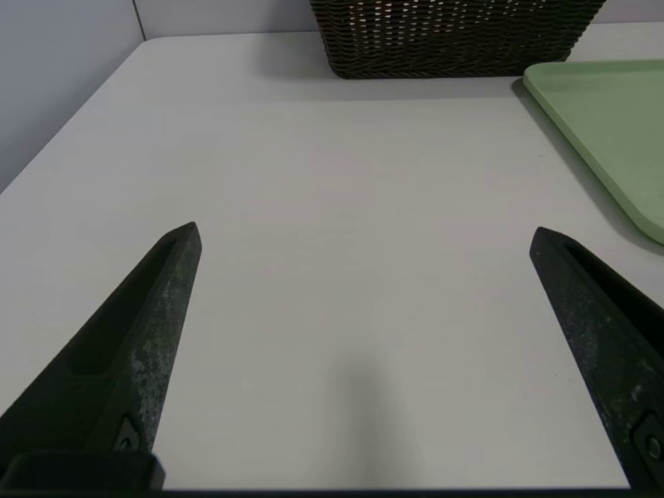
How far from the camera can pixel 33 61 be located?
395 mm

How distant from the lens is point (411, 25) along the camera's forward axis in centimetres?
40.0

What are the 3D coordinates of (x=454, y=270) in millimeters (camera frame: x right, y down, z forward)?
(69, 12, 251)

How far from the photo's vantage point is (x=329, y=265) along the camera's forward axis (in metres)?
0.257

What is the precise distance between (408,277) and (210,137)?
0.721 feet

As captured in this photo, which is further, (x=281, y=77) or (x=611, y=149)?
(x=281, y=77)

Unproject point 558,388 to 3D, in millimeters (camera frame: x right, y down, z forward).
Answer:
(100, 62, 196)

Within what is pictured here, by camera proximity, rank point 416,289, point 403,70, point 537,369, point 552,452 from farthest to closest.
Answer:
point 403,70, point 416,289, point 537,369, point 552,452

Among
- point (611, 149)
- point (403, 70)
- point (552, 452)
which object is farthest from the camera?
point (403, 70)

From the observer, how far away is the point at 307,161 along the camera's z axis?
1.118ft

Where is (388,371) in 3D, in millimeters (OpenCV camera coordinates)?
(26, 56, 205)

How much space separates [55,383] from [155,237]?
0.725 feet

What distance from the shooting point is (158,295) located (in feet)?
0.304

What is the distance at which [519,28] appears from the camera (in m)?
0.404

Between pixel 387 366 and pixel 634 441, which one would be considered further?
pixel 387 366

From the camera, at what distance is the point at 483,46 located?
0.420 metres

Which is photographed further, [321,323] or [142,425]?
[321,323]

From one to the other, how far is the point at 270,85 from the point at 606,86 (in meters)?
0.322

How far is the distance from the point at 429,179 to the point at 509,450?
7.55 inches

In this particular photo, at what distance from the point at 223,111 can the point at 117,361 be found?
0.370 m

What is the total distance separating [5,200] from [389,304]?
0.285m

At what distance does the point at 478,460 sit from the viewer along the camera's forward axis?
0.573 ft

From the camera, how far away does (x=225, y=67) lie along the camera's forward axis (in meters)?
0.490
